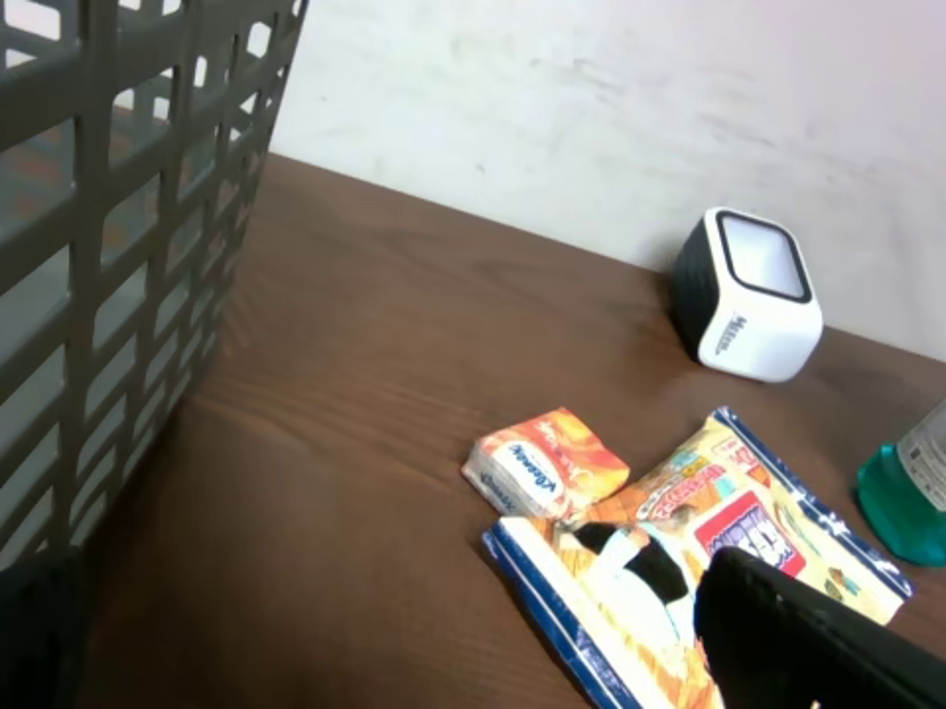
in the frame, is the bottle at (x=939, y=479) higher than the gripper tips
yes
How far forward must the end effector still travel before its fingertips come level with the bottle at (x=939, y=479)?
around 21.9 cm
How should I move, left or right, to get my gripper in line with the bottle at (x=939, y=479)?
right
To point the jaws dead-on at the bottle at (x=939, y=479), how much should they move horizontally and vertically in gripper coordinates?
right 30.9 cm and down 14.7 cm
